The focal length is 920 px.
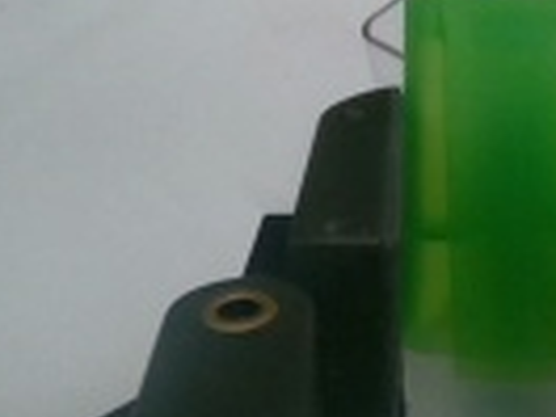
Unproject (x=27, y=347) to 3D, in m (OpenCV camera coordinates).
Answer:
(-0.084, 0.047, 0.342)

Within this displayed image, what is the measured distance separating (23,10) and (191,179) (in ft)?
0.545

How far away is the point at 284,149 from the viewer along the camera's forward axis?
377 millimetres

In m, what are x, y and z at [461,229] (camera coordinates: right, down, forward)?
(0.018, 0.002, 0.089)

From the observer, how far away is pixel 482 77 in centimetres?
8.7

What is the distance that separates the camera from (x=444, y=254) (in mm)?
90

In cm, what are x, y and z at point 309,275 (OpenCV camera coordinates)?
(0.3, 0.5, 7.5)

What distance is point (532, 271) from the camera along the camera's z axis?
0.289 ft

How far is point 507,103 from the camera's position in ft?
0.285

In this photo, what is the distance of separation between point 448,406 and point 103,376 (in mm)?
248

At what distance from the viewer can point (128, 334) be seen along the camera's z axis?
0.335 m

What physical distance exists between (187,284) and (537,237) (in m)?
0.263

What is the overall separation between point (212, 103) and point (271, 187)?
6.1 cm

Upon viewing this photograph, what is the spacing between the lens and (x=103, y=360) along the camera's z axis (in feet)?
1.084

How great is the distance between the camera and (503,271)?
0.291ft

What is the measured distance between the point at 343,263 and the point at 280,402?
0.050ft

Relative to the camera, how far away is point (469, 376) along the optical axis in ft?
0.297
